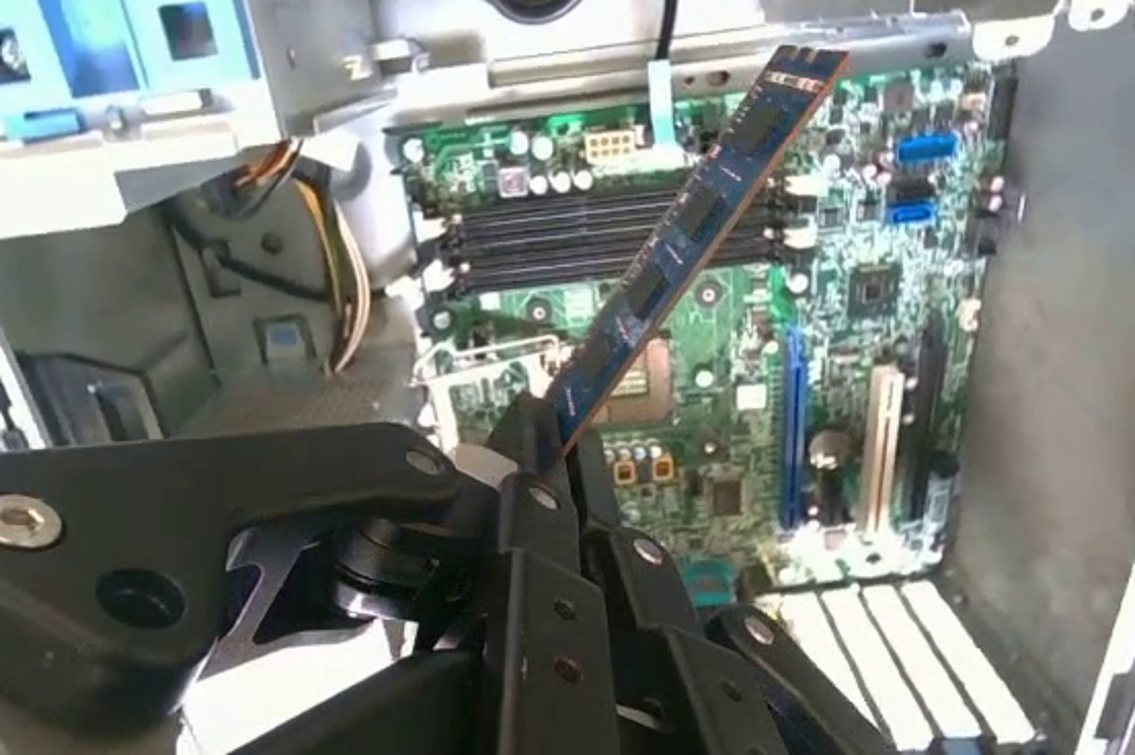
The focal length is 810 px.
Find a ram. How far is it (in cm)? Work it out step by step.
Location: (686, 236)
Edge pixels: (542, 448), (818, 50)
Apparent span = √((818 - 542)² + (448 - 50)²) = 484 px
Physical span ≈ 8.2 cm
Depth = focal length × physical span / apparent span = 810 × 8.2 / 484 = 13.7 cm
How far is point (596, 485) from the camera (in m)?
0.14
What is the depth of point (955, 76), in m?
0.31
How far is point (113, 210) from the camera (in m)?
0.20
